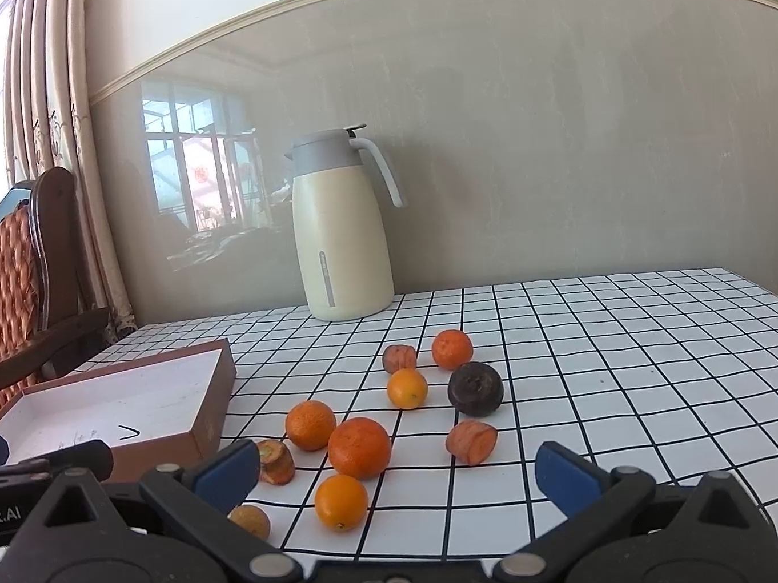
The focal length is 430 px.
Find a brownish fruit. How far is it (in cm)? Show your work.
Pixel: (471, 441)
Endpoints: (451, 430), (491, 451)
Span in pixels = sqrt((491 - 451)^2 + (451 - 430)^2) = 45 px
Actual span: about 3.0 cm
Distance from the camera = focal length * actual span / span in pixels = 430 * 3.0 / 45 = 28.7 cm
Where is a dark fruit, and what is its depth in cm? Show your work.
Pixel: (474, 387)
Endpoints: (448, 383), (503, 394)
Span in pixels = sqrt((503 - 448)^2 + (394 - 383)^2) = 56 px
Actual span: about 4.4 cm
Distance from the camera = focal length * actual span / span in pixels = 430 * 4.4 / 56 = 33.8 cm
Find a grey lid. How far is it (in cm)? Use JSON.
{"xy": [325, 149], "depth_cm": 53.4}
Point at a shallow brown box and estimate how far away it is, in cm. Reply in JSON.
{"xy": [160, 407], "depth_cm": 41.6}
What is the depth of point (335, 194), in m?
0.551
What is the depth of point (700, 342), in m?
0.364
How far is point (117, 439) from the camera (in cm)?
35.9
